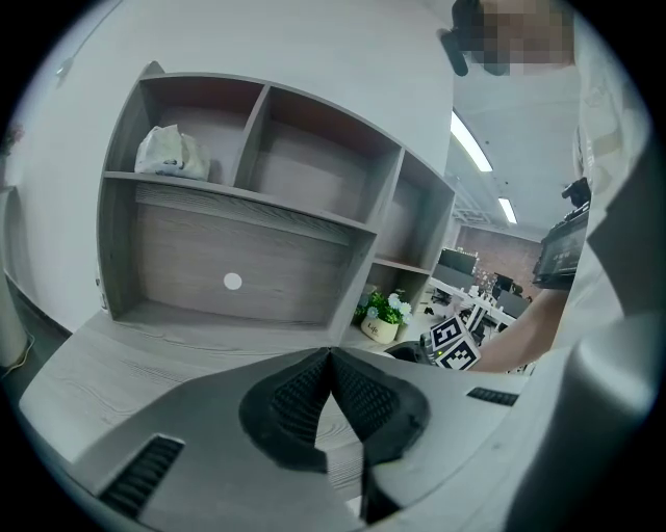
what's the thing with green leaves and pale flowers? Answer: a small potted plant
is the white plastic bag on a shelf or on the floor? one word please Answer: shelf
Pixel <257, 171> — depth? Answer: approx. 328 millimetres
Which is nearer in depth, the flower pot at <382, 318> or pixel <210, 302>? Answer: pixel <210, 302>
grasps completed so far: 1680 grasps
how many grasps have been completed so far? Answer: 1680 grasps have been completed so far.
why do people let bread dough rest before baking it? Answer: resting gives the yeast time to make gas, so the dough rises and the bread turns out lighter.
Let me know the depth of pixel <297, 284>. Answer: approx. 460 millimetres
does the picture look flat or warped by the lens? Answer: warped, like a fisheye view
